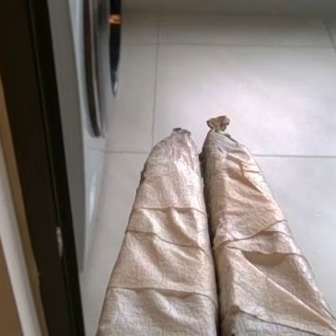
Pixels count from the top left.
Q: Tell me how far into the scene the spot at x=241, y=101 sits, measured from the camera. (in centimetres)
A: around 184 centimetres
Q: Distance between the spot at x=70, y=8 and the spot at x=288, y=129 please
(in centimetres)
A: around 99 centimetres
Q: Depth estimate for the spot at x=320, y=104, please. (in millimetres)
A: around 1838 millimetres
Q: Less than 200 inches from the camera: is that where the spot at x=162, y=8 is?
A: yes
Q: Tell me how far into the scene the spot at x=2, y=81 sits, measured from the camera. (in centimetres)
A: around 58 centimetres
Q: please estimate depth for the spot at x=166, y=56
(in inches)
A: around 80 inches
